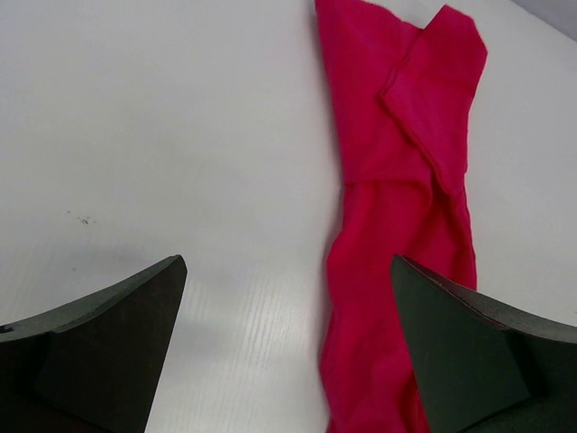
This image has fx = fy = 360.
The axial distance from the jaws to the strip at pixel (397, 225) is 4 inches.
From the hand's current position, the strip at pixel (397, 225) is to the right.
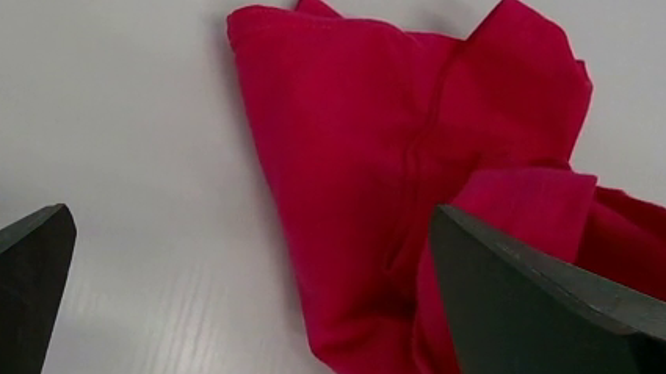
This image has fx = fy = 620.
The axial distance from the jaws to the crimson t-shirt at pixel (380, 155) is 3 inches.
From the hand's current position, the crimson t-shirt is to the right.
